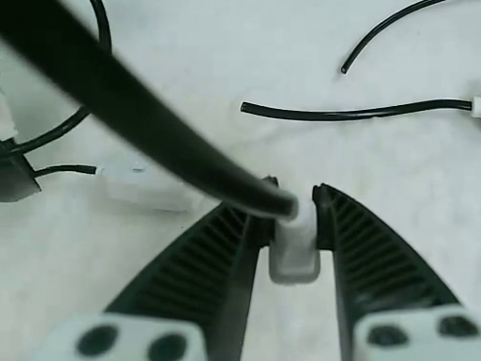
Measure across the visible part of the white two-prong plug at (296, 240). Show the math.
Real size ~ 1.2 cm
Endpoints: (274, 240), (316, 240)
Size in the image = 316 - 274 = 42 px
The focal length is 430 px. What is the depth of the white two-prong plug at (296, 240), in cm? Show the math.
Distance = focal length * real size / size in the image = 430 * 1.2 / 42 = 12.3 cm
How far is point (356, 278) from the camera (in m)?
0.09
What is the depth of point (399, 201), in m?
0.23
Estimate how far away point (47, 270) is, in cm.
23.5
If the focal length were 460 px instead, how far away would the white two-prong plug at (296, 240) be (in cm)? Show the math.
Distance = focal length * real size / size in the image = 460 * 1.2 / 42 = 13.1 cm
